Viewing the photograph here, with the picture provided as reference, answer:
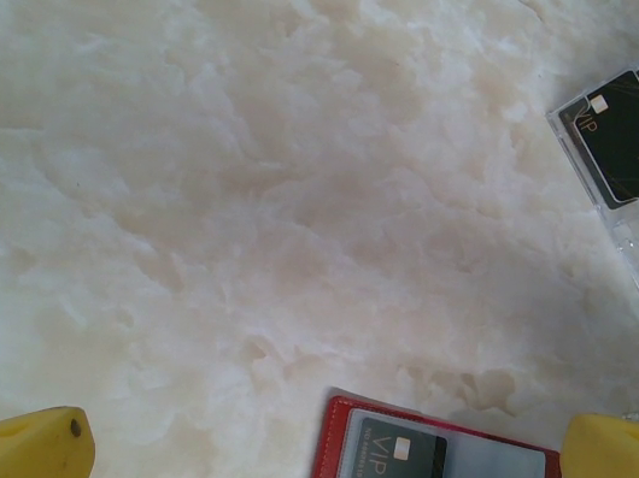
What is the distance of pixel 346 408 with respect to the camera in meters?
0.253

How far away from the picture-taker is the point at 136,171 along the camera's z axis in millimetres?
257

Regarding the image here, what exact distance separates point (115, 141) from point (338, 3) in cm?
18.0

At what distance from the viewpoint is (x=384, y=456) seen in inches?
9.72

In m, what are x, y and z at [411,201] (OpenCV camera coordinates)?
(0.059, -0.024, 0.307)

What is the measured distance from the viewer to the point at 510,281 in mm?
314

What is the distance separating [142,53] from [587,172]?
32.2 centimetres

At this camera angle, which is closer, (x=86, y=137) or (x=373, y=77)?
(x=86, y=137)

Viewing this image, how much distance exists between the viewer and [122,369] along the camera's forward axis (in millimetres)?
228

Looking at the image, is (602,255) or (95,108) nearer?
(95,108)

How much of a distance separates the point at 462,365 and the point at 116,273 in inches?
8.07

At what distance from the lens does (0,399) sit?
0.209 metres

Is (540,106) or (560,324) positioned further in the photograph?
(540,106)

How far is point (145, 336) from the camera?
236mm

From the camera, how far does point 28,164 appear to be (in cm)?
24.1

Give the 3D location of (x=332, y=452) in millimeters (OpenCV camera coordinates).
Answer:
(7, 112, 244)

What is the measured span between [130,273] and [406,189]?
174mm

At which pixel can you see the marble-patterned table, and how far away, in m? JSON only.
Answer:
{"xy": [247, 186], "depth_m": 0.274}
